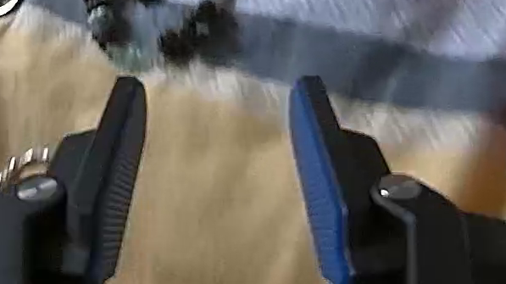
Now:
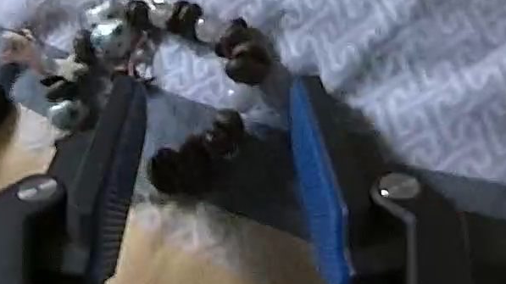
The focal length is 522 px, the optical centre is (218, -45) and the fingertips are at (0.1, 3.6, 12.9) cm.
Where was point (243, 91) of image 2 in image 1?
out of view
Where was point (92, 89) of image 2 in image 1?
[118, 6]
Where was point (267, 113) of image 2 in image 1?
[232, 3]
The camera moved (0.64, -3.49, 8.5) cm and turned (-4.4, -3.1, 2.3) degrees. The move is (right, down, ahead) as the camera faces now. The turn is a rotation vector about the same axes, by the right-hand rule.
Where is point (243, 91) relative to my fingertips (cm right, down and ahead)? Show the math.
In image 1: out of view, so can't triangulate
Estimated depth ≈ 12.8 cm
Right of the camera = (x - centre x) * depth / focal length = (243 - 218) * 12.8 / 522 = 0.6 cm
Down from the camera = (y - centre y) * depth / focal length = (91 - (-45)) * 12.8 / 522 = 3.3 cm
From the fingertips = (right, down, depth) - fingertips = (0.6, 3.3, 12.8) - (0.1, 3.6, 12.9) = (0.5, -0.3, -0.1) cm
Between the fingers? yes
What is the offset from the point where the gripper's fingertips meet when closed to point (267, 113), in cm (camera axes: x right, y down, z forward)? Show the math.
In image 1: (232, 3)
Lens distortion: small
With the camera's turn undone = (232, 3) rotated by (4.4, 3.1, -2.3) degrees = (261, -38)
Parallax in y = -38 - 113 = -151 px
Pixels from centre = -38 - (-45) = 7 px
Depth = (focal length * move down - pixels from centre * move ahead) / parallax = (522 * (-3.49) - 7 * 8.5) / (-151) = (-1821.78 - 59.5) / (-151) = -1881.28 / (-151) = 12.5 cm
Right of the camera = (x - centre x) * depth / focal length = (267 - 218) * 12.5 / 522 = 1.2 cm
Down from the camera = (y - centre y) * depth / focal length = (113 - (-45)) * 12.5 / 522 = 3.8 cm
From the fingertips = (right, down, depth) - fingertips = (1.2, 3.8, 12.5) - (0.1, 3.6, 12.9) = (1.1, 0.2, -0.4) cm
Between the fingers? yes
